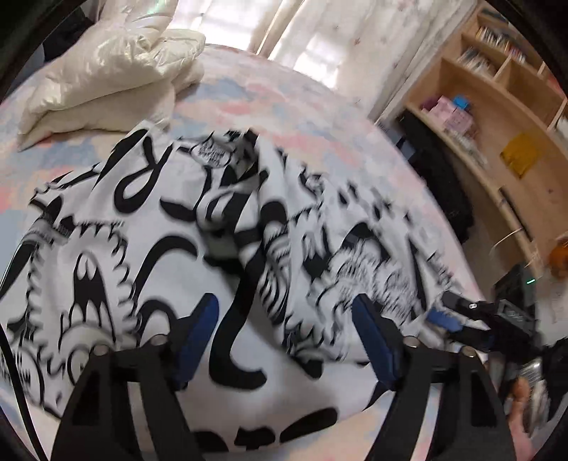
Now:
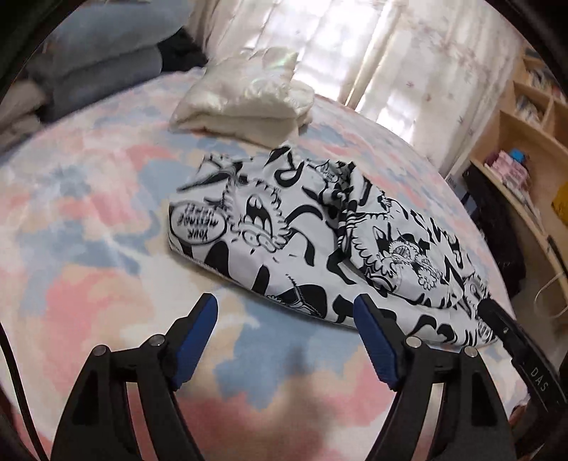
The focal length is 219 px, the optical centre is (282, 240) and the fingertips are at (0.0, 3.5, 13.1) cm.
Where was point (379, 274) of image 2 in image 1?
[309, 344]
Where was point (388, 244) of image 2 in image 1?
[327, 265]
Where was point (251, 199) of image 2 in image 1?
[80, 263]
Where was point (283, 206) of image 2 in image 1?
[131, 251]
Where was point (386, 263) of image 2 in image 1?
[323, 312]
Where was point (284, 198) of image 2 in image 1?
[132, 234]
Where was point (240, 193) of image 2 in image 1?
[64, 256]
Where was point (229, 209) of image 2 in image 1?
[38, 332]
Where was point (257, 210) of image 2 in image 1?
[89, 283]
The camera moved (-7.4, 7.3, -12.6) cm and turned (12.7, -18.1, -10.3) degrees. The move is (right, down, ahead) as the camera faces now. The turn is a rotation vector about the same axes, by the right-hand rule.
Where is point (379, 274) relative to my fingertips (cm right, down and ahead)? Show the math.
Same point in image 1: (309, 344)
Lens distortion: small
Without the rotation = (309, 344) rotated by (-12.7, 18.1, 10.3) degrees = (365, 437)
Parallax in y = 437 − 274 = 163 px
Pixels from centre = 437 − 240 = 197 px
Depth = (focal length × move down − pixels from centre × move ahead) / parallax = (219 × 7.3 − 197 × (-12.6)) / 163 = (1598.7 − (-2482.2)) / 163 = 4080.9 / 163 = 25.0 cm
Right of the camera ≈ 12.0 cm
Down from the camera ≈ 4.2 cm
From the fingertips = (right, down, depth) − fingertips = (12.0, 4.2, 25.0) − (0.0, 3.5, 13.1) = (12.0, 0.7, 11.9) cm
Is that point where the fingertips would close? no
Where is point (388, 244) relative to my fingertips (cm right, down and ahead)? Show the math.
Same point in image 1: (327, 265)
Lens distortion: small
Without the rotation = (327, 265) rotated by (-12.7, 18.1, 10.3) degrees = (401, 340)
Parallax in y = 340 − 244 = 96 px
Pixels from centre = 340 − 240 = 100 px
Depth = (focal length × move down − pixels from centre × move ahead) / parallax = (219 × 7.3 − 100 × (-12.6)) / 96 = (1598.7 − (-1260)) / 96 = 2858.7 / 96 = 29.8 cm
Right of the camera ≈ 15.8 cm
Down from the camera ≈ 0.6 cm
From the fingertips = (right, down, depth) − fingertips = (15.8, 0.6, 29.8) − (0.0, 3.5, 13.1) = (15.8, -2.9, 16.7) cm
Is that point where the fingertips would close? no
